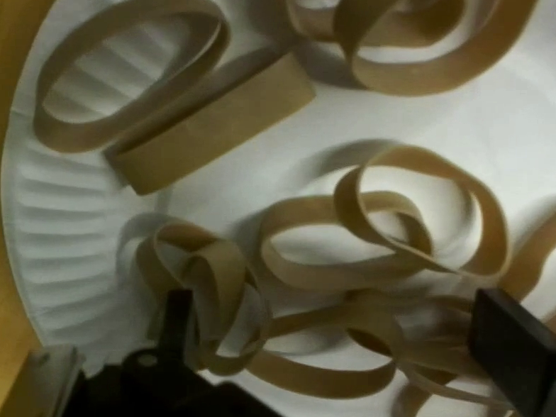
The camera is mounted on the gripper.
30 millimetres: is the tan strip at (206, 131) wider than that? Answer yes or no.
no
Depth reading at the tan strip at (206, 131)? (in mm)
143 millimetres
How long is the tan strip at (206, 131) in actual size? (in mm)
59 millimetres
